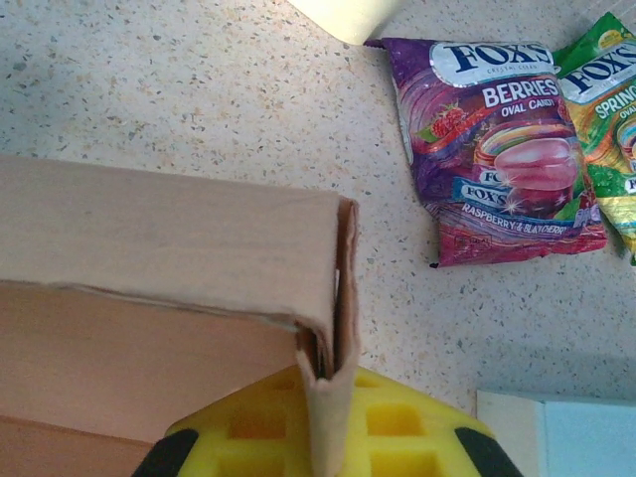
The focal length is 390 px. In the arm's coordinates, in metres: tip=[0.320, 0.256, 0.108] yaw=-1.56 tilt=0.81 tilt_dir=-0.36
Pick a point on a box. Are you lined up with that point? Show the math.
Box: at (157, 292)
Spot straight below the gripper: (251, 371)
Offset right in the image ≈ -0.039 m
Offset up in the image ≈ 0.017 m
Image right, in the arm's axes = (cos(yaw), sin(yaw)) = (cos(-1.56), sin(-1.56)) = (0.011, -1.000)
Image up, in the arm's axes = (-sin(yaw), cos(yaw)) = (1.000, 0.011)
Move = offset right × image right + offset up × image up = -0.039 × (0.011, -1.000) + 0.017 × (1.000, 0.011) = (0.017, 0.039) m
Target = tip + move = (0.320, 0.256) + (0.017, 0.039) = (0.337, 0.295) m
Distance to move = √(0.017² + 0.039²) = 0.043 m
Lined up (within 0.02 m)? 0.043 ≥ 0.02, so no
